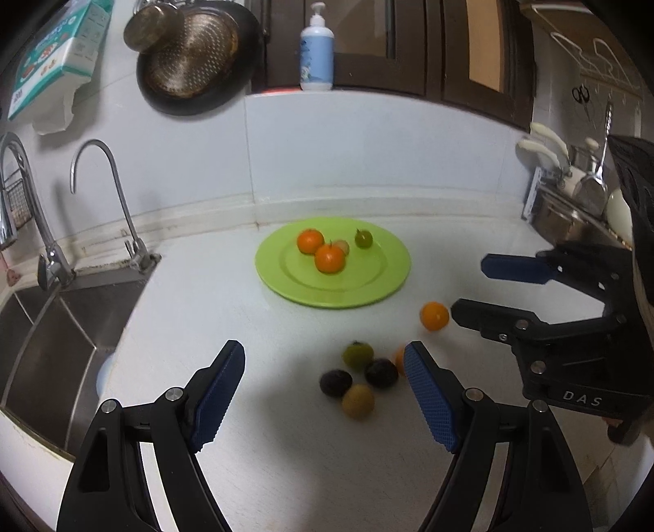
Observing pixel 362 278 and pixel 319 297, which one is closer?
pixel 319 297

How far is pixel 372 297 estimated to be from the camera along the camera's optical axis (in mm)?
285

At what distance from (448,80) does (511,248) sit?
0.404m

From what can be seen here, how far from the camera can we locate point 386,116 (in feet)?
1.260

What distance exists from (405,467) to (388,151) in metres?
0.486

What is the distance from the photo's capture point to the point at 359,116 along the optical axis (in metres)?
0.380

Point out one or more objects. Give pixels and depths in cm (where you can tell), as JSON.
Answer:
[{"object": "small green fruit", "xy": [363, 238], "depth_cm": 37.9}, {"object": "green plate", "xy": [285, 282], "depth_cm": 31.3}, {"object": "dish rack", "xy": [580, 204]}, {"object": "yellow fruit", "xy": [359, 401], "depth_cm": 18.1}, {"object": "soap bottle", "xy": [316, 51]}, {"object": "steel sink", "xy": [49, 351]}]

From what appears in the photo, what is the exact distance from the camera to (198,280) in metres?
0.338

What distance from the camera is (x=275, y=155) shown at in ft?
1.329

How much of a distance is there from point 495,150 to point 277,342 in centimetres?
61.8

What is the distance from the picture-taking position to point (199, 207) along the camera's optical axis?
1.421 feet

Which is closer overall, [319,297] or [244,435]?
[244,435]

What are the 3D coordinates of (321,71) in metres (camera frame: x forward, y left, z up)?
(0.324, 0.005, 0.355)

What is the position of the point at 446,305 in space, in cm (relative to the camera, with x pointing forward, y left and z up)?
(29.6, -15.9, -3.6)

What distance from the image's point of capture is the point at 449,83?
389mm

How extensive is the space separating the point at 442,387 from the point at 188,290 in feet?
1.110

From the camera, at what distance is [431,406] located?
0.077 meters

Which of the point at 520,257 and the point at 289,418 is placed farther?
the point at 289,418
